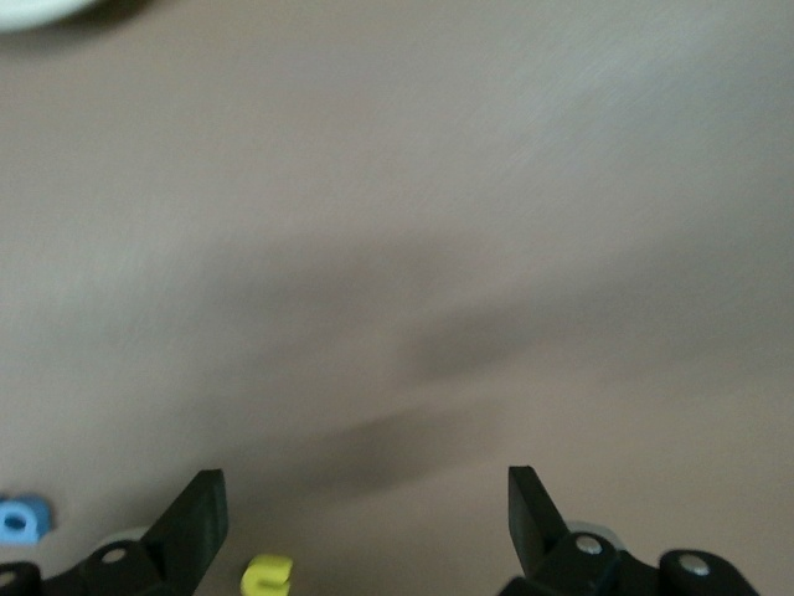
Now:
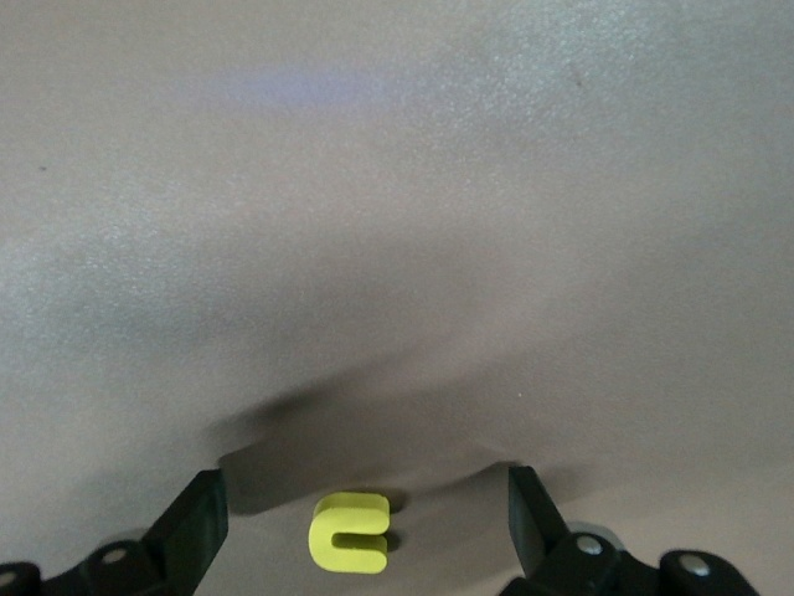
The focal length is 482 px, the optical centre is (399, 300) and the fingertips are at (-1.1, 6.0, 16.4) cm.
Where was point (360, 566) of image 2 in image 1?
out of view
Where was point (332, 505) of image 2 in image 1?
[257, 563]
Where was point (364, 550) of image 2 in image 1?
[272, 591]
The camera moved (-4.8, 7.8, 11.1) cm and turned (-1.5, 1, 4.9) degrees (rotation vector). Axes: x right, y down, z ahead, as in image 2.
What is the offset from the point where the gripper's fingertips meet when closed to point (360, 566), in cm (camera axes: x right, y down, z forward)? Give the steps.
In image 1: out of view, so can't triangulate
Estimated depth: about 14.5 cm
Right of the camera = (x - centre x) * depth / focal length = (360 - 399) * 14.5 / 482 = -1.2 cm
Down from the camera = (y - centre y) * depth / focal length = (566 - 300) * 14.5 / 482 = 8.0 cm
From the fingertips = (right, down, depth) - fingertips = (-1.2, 8.0, 14.5) - (-1.1, 6.0, 16.4) = (-0.1, 2.0, -1.9) cm
Between the fingers? no
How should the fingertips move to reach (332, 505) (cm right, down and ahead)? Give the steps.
In image 1: (257, 563)
Lens distortion: small
Without the rotation = (257, 563) rotated by (1.5, -1, -4.9) degrees = (272, 559)
Shift in x = 272 - 332 = -60 px
Pixels from centre = 272 - 399 = -127 px
Depth = (focal length * move right - pixels from centre * move ahead) / shift = (482 * (-4.8) - (-127) * 11.1) / (-60) = (-2313.6 - (-1409.7)) / (-60) = -903.9 / (-60) = 15.1 cm
Right of the camera = (x - centre x) * depth / focal length = (332 - 399) * 15.1 / 482 = -2.1 cm
Down from the camera = (y - centre y) * depth / focal length = (505 - 300) * 15.1 / 482 = 6.4 cm
From the fingertips = (right, down, depth) - fingertips = (-2.1, 6.4, 15.1) - (-1.1, 6.0, 16.4) = (-1.0, 0.4, -1.3) cm
Between the fingers? yes
